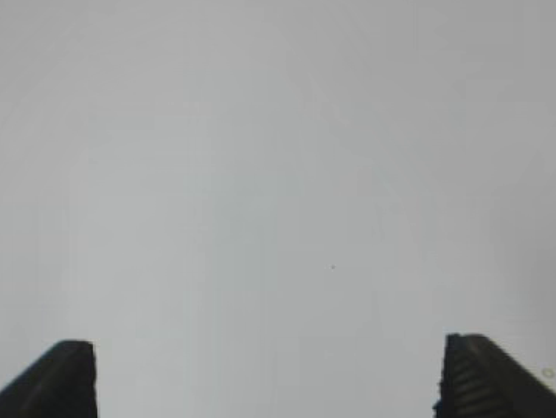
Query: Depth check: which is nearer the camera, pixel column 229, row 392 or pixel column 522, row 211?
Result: pixel column 229, row 392
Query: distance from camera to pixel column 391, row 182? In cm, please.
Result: 45.1cm
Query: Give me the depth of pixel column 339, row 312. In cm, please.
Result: 39.5cm
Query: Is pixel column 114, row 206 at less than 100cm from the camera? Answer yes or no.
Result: yes
